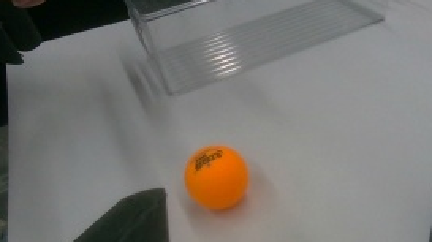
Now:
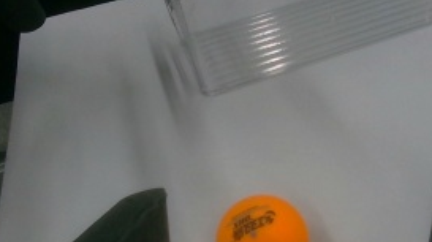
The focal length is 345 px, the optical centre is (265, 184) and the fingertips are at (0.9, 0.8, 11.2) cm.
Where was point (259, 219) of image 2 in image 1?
[212, 155]
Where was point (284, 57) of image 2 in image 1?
[230, 65]
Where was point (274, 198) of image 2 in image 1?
[226, 147]
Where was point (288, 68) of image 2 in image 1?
[235, 72]
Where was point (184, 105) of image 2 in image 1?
[154, 104]
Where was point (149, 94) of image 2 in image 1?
[125, 98]
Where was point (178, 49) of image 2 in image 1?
[145, 64]
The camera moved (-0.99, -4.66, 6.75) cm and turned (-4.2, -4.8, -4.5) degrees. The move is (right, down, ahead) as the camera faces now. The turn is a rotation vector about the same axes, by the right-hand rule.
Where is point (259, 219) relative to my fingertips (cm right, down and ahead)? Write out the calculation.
Same point in image 1: (212, 155)
Lens distortion: small
Without the rotation = (212, 155) rotated by (4.2, 4.8, 4.5) degrees = (244, 127)
Parallax in y = 127 - 219 = -92 px
Pixels from centre = 127 - 184 = -57 px
Depth = (focal length * move down - pixels from centre * move ahead) / parallax = (345 * (-4.66) - (-57) * 6.75) / (-92) = (-1607.7 - (-384.75)) / (-92) = -1222.95 / (-92) = 13.3 cm
Right of the camera = (x - centre x) * depth / focal length = (259 - 265) * 13.3 / 345 = -0.2 cm
Down from the camera = (y - centre y) * depth / focal length = (219 - 184) * 13.3 / 345 = 1.3 cm
Offset = (right, down, depth) - fingertips = (-0.2, 1.3, 13.3) - (0.9, 0.8, 11.2) = (-1.1, 0.5, 2.1) cm
Is that point where the fingertips would close? no
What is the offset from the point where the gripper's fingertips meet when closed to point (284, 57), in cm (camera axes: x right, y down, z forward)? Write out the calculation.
Same point in image 1: (230, 65)
Lens distortion: small
Without the rotation = (230, 65) rotated by (4.2, 4.8, 4.5) degrees = (269, 35)
Parallax in y = 35 - 57 = -22 px
Pixels from centre = 35 - 184 = -149 px
Depth = (focal length * move down - pixels from centre * move ahead) / parallax = (345 * (-4.66) - (-149) * 6.75) / (-22) = (-1607.7 - (-1005.75)) / (-22) = -601.95 / (-22) = 27.4 cm
Right of the camera = (x - centre x) * depth / focal length = (284 - 265) * 27.4 / 345 = 1.5 cm
Down from the camera = (y - centre y) * depth / focal length = (57 - 184) * 27.4 / 345 = -10.1 cm
Offset = (right, down, depth) - fingertips = (1.5, -10.1, 27.4) - (0.9, 0.8, 11.2) = (0.6, -10.9, 16.2) cm
Is that point where the fingertips would close? no
